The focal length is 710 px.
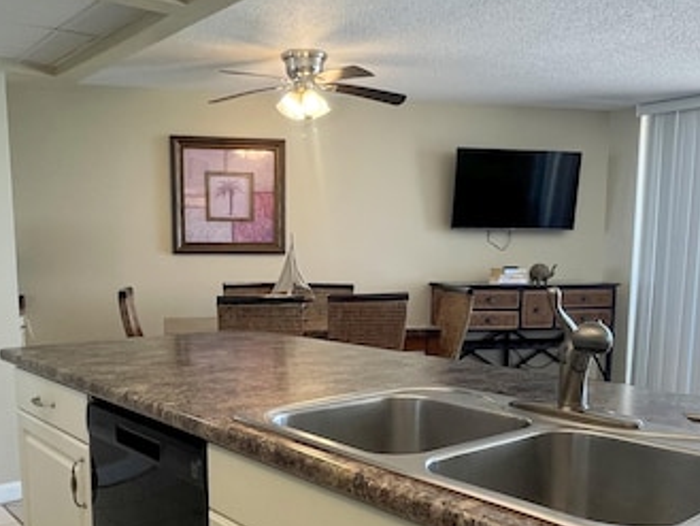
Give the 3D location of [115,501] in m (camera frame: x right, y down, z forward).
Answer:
(-0.56, 0.57, 1.59)

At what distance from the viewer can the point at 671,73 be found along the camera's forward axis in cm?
456

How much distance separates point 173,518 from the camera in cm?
140

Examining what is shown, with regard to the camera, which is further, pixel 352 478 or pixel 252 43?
pixel 252 43

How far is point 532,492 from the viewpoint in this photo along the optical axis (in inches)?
48.9

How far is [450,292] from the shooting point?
466 centimetres

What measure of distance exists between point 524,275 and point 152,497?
4399 millimetres

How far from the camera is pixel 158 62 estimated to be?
12.8ft

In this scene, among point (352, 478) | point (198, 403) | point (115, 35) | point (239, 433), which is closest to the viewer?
point (352, 478)

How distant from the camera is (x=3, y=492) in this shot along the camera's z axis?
3337 millimetres

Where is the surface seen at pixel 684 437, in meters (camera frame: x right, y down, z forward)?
(0.55, 0.29, 1.16)

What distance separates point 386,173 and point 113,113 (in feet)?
6.43

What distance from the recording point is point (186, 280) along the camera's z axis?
15.4 ft

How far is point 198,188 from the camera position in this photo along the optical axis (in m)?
4.69

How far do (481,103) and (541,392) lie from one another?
4.27 metres

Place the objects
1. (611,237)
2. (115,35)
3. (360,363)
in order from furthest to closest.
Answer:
1. (611,237)
2. (115,35)
3. (360,363)

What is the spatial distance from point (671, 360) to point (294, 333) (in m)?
3.15

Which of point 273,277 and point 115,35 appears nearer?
point 115,35

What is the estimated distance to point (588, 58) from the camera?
13.7ft

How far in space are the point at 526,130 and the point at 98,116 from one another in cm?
321

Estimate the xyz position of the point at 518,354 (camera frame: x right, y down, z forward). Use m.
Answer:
(1.30, 0.73, 5.53)

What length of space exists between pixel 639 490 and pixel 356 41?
2945 mm
